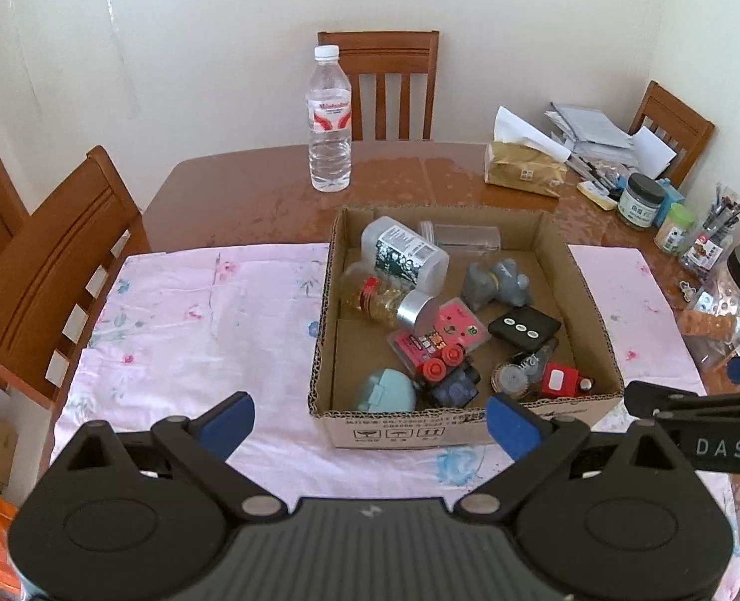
> depth of the surface at 487,335
A rough figure will do. Tell me briefly.
Around 0.34m.
> Report the depth value at the surface at 238,303. A rough figure will do. Tell me briefly.
Roughly 0.40m from the viewpoint.
> I'd like to know which is nearer the camera: the surface at 98,95 or the surface at 584,322. Tell me briefly.
Closer: the surface at 584,322
> Quick one: the surface at 197,540 or the surface at 416,84, which is farther out from the camera? Answer in a sentence.
The surface at 416,84 is the more distant one.
> Distance from the surface at 584,322 to the surface at 238,303? A rough figure will do. Tell me briefly.
About 0.36m, straight-line.
